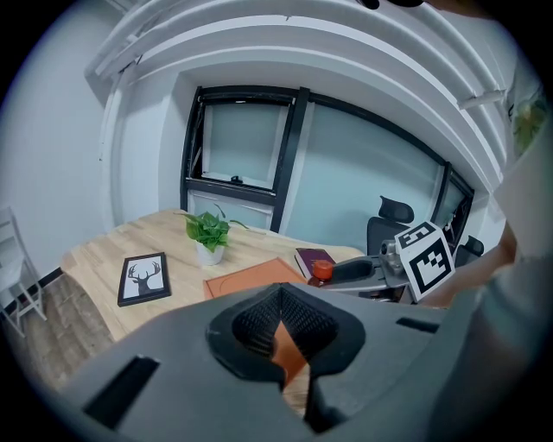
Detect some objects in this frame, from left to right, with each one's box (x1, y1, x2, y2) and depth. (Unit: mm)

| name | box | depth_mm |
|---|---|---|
| potted green plant | [184, 204, 248, 266] | 403 |
| orange tray | [203, 258, 307, 384] | 302 |
| dark red book | [295, 248, 335, 280] | 514 |
| black office chair | [367, 196, 414, 256] | 773 |

